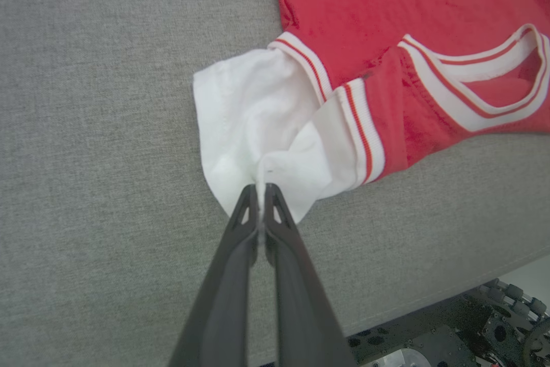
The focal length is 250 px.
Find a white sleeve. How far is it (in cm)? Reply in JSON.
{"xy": [275, 138], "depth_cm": 13.6}
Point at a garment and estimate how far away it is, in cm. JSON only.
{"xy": [400, 98], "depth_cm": 13.0}
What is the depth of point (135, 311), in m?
0.132
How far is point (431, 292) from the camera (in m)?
0.168
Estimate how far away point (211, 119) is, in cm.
13.2
